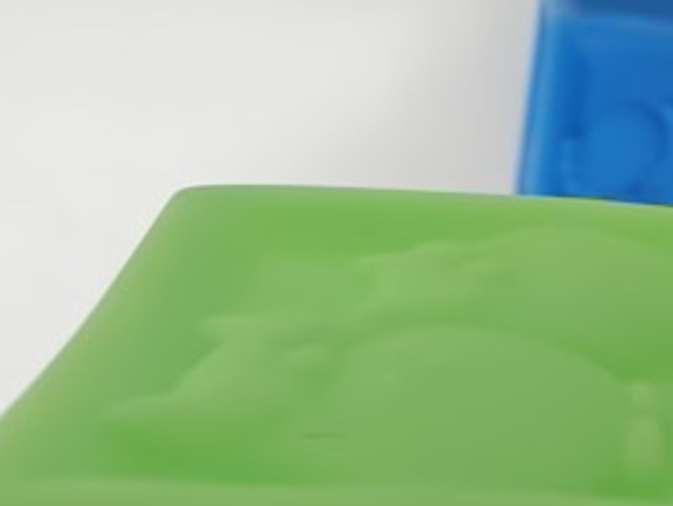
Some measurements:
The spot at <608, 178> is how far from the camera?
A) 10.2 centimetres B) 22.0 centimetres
B)

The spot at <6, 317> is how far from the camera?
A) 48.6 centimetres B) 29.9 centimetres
B)

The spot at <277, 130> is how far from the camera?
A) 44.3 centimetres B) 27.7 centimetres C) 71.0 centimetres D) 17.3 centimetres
B)

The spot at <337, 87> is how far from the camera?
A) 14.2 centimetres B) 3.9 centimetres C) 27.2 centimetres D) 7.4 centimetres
C)

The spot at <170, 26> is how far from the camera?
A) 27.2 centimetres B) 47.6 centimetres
A)

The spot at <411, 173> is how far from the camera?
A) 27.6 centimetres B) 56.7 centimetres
A)

